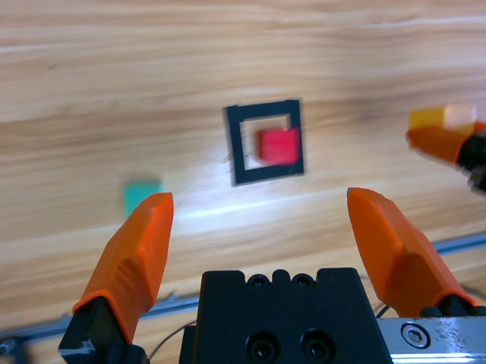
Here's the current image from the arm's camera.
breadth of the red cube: 47 mm
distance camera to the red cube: 354 mm
